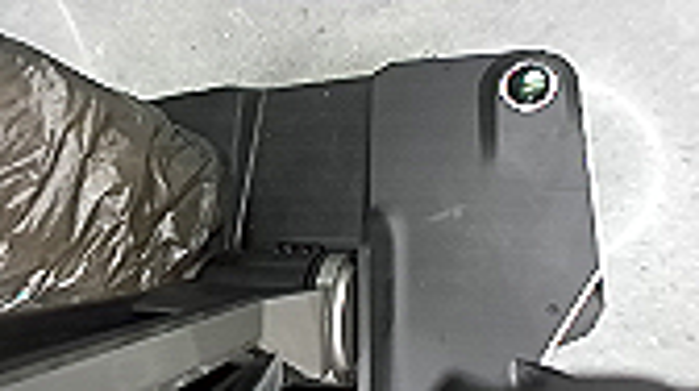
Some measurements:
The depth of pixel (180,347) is 19.6 cm.
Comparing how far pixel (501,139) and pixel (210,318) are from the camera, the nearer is pixel (210,318).
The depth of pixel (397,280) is 39.6 cm.
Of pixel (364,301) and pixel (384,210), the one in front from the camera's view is pixel (364,301).
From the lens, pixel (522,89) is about 39.0 cm away.
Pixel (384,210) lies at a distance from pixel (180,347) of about 26.2 cm.
